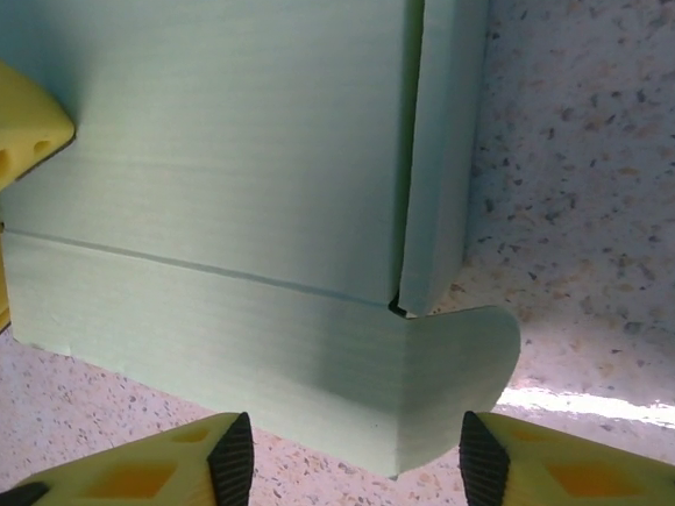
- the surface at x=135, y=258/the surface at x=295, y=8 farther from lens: The surface at x=135, y=258.
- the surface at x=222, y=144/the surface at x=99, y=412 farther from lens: The surface at x=99, y=412.
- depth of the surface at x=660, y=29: 9.3 centimeters.
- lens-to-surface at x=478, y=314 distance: 10.7 centimeters.
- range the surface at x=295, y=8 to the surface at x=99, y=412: 21.2 centimeters.
